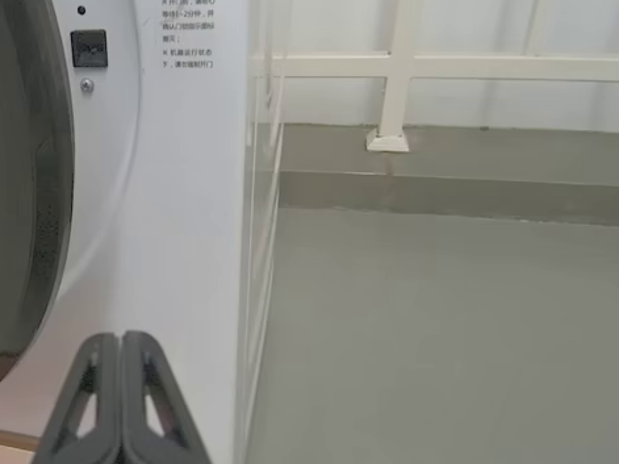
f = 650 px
The washing machine @ (180, 207) from pixel (431, 216), distance? [cm] Roughly is fine. Use a full sentence.
Answer:
The distance separating the washing machine @ (180, 207) and pixel (431, 216) is roughly 95 cm.
Pixel (461, 164): how much farther than the washing machine @ (180, 207)? [cm] Roughly is fine. Use a full sentence.
Answer:
Pixel (461, 164) is more remote from the camera than the washing machine @ (180, 207) by 93 cm.
pixel (281, 405) or pixel (179, 116) nearer to camera
Use a full sentence.
Answer:
Checking pixel (281, 405) against pixel (179, 116), the one with less depth is pixel (179, 116).
Check whether pixel (443, 36) lies at a greater depth than pixel (350, 364). (yes/no)
Answer:
Yes
What is the depth value of pixel (431, 216)? [cm] Roughly is fine. Use a full sentence.
Answer:
Pixel (431, 216) appears at a camera distance of 132 cm.
